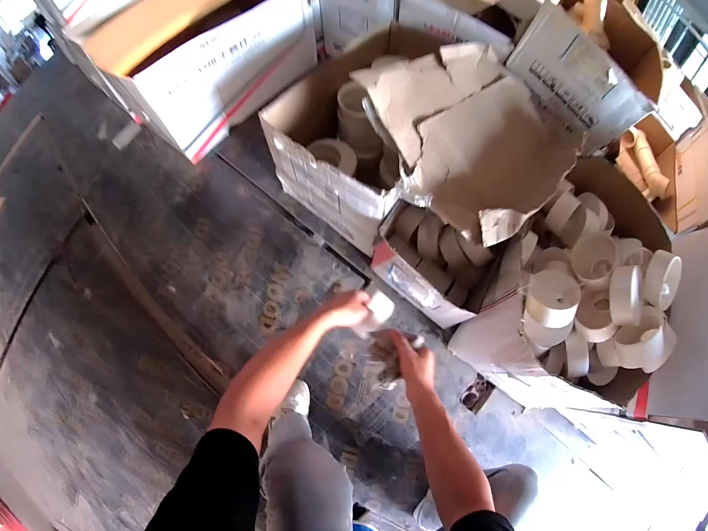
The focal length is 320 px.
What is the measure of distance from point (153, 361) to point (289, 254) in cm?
54.2

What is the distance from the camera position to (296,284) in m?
0.883

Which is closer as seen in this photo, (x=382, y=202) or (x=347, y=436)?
(x=382, y=202)

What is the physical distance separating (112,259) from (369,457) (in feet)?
3.479

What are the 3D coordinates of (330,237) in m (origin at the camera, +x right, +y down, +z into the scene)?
(-0.069, -0.082, 0.931)

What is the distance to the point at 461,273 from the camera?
73.0 cm

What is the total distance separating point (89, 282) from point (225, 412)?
933mm

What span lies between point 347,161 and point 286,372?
2.015ft

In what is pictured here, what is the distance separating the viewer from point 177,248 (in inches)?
35.01

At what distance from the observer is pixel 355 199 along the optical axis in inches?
24.68

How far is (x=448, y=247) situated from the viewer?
71.7 centimetres

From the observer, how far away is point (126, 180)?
94.9 cm

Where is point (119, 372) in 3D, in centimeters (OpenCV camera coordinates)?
(-74.0, 34.6, 76.4)

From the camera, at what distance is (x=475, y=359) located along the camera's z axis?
72.7 centimetres

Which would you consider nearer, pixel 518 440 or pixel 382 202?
pixel 382 202

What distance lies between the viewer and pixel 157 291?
86.0cm

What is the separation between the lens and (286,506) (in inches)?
12.55

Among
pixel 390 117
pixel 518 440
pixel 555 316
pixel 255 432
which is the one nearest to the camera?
pixel 255 432

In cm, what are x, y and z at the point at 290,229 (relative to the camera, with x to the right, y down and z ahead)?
(-18.6, -10.7, 92.2)

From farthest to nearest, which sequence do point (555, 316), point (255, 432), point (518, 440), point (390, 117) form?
point (518, 440) → point (390, 117) → point (555, 316) → point (255, 432)

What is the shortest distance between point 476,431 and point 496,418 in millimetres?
68

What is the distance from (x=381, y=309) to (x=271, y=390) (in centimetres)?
33.2

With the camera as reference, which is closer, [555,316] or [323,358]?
[555,316]
